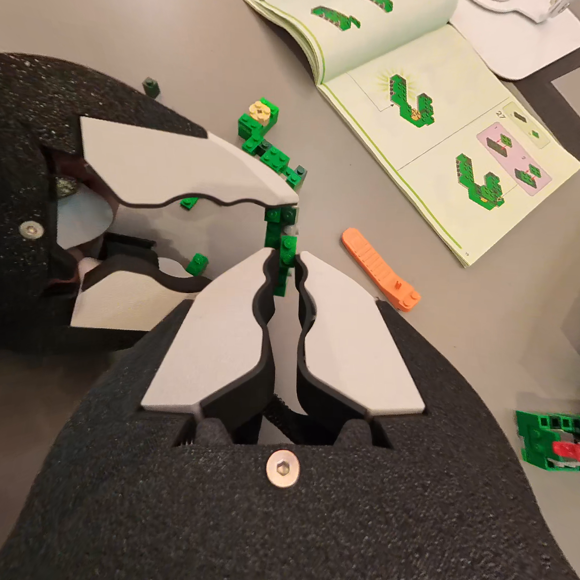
I need to know which is nearer the camera, point [557, 266] or point [93, 143]. -> Should be point [93, 143].
I need to know which is nearer the camera, the open pale instruction booklet near [404, 59] or the tan round stud near [260, 112]. -> Should be the tan round stud.
I need to know which is nearer the camera, the orange plastic brick separator near [379, 269] or the small green lego brick near [287, 247]. -> Should be the small green lego brick.
I need to know which is nearer the camera, point [406, 295] or point [156, 404]. -> Should be point [156, 404].
